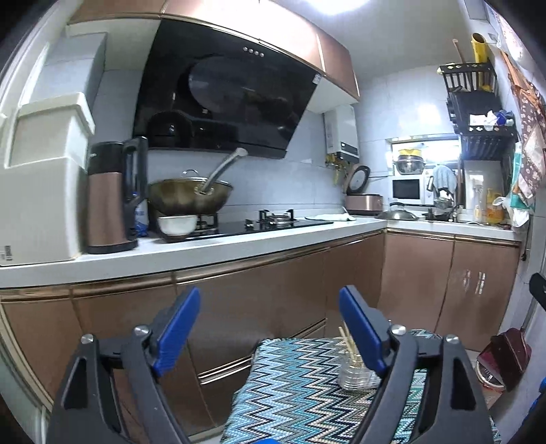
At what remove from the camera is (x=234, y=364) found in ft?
1.808

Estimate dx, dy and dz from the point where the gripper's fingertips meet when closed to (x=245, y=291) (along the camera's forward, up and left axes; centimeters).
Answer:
(42.7, -13.4, 6.6)

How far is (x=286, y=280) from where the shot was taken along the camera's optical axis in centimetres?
65.0

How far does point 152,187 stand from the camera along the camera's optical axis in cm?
59.0

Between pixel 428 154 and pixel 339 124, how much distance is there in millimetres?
823

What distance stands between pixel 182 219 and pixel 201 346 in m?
0.346

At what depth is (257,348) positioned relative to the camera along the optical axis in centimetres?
59.3

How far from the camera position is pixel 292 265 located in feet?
2.168

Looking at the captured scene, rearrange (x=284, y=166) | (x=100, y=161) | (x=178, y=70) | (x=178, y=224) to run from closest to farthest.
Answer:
(x=100, y=161)
(x=178, y=224)
(x=178, y=70)
(x=284, y=166)

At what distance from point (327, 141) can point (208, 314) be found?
156.0 cm

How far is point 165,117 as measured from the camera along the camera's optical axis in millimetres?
722

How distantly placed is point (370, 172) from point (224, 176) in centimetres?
133.6

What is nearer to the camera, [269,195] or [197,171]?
[197,171]

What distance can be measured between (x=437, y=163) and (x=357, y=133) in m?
0.821

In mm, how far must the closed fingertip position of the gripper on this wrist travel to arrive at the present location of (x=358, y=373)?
412

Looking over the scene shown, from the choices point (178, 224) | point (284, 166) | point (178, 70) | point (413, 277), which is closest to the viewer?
point (178, 224)

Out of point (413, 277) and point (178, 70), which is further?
point (413, 277)

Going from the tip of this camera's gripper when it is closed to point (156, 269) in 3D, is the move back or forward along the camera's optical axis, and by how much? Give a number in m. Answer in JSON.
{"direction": "forward", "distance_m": 0.272}

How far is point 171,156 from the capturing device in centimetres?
91.0

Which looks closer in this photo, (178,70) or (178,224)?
(178,224)

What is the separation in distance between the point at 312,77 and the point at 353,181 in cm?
97.5

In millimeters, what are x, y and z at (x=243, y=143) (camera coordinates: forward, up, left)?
(1058, 465, 143)

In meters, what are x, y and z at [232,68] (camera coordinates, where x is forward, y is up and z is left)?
(0.679, 0.681, 0.156)

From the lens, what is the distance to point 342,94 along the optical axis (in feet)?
3.747

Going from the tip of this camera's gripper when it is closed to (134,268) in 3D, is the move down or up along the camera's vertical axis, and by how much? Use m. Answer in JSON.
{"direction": "down", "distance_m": 0.046}

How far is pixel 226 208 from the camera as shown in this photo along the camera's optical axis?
113.0cm

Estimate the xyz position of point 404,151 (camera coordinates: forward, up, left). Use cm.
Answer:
(139.2, 65.5, -111.3)
